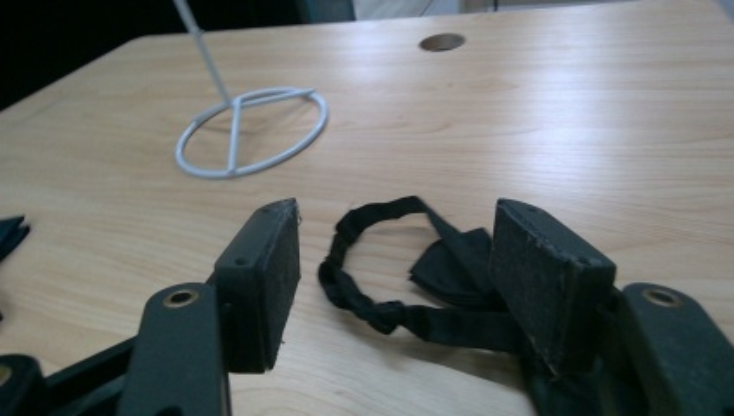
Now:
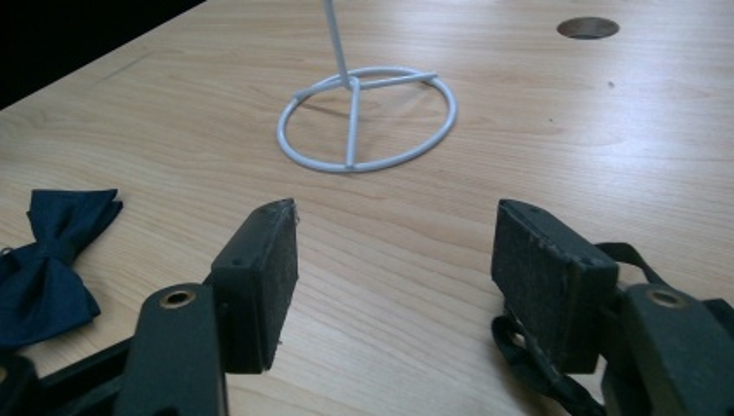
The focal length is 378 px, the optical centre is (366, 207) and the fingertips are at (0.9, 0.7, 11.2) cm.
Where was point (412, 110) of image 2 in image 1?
[292, 121]
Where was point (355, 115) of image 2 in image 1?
[236, 128]
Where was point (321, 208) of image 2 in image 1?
[206, 208]
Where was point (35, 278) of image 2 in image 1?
out of view
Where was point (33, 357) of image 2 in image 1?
out of view
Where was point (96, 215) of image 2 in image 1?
[0, 238]
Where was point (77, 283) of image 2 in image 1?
out of view
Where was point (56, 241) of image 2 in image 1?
out of view
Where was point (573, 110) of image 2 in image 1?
[419, 107]
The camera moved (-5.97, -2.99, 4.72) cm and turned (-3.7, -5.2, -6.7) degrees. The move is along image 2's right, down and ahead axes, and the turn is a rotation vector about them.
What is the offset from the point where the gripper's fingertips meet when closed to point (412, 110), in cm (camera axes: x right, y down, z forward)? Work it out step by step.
In image 1: (292, 121)
Lens distortion: small
With the camera's turn undone = (292, 121) rotated by (3.7, 5.2, 6.7) degrees = (338, 90)
Disparity in x = 338 - 412 = -74 px
Pixels from centre = 338 - 366 = -28 px
Depth = (focal length * move right - pixels from centre * move ahead) / disparity = (378 * (-5.97) - (-28) * 4.72) / (-74) = (-2256.66 - (-132.16)) / (-74) = -2124.5 / (-74) = 28.7 cm
Right of the camera = (x - centre x) * depth / focal length = (412 - 366) * 28.7 / 378 = 3.5 cm
Down from the camera = (y - centre y) * depth / focal length = (110 - 207) * 28.7 / 378 = -7.4 cm
From the fingertips = (right, down, depth) - fingertips = (3.5, -7.4, 28.7) - (0.9, 0.7, 11.2) = (2.6, -8.1, 17.5) cm
Between the fingers? no
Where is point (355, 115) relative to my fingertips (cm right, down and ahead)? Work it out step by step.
In image 1: (236, 128)
Lens distortion: small
With the camera's turn undone = (236, 128) rotated by (3.7, 5.2, 6.7) degrees = (283, 92)
Disparity in x = 283 - 355 = -72 px
Pixels from centre = 283 - 366 = -83 px
Depth = (focal length * move right - pixels from centre * move ahead) / disparity = (378 * (-5.97) - (-83) * 4.72) / (-72) = (-2256.66 - (-391.76)) / (-72) = -1864.9 / (-72) = 25.9 cm
Right of the camera = (x - centre x) * depth / focal length = (355 - 366) * 25.9 / 378 = -0.8 cm
Down from the camera = (y - centre y) * depth / focal length = (115 - 207) * 25.9 / 378 = -6.3 cm
From the fingertips = (right, down, depth) - fingertips = (-0.8, -6.3, 25.9) - (0.9, 0.7, 11.2) = (-1.7, -7.0, 14.7) cm
Between the fingers? no
